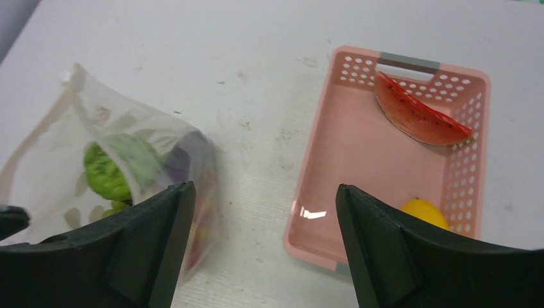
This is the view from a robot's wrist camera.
- If the gripper and the lemon at (418, 208) were listed in the camera's left-to-right order, would the lemon at (418, 208) come last?
= yes
- For the lemon at (418, 208) to stay on its side of the gripper but get farther away, must it move left or right in the camera's view?
= right
- If you guide a person sharing the camera's view toward the basket at (363, 154) by clock directions, with 12 straight ahead, is it closer to 3 o'clock or 9 o'clock?
= 3 o'clock
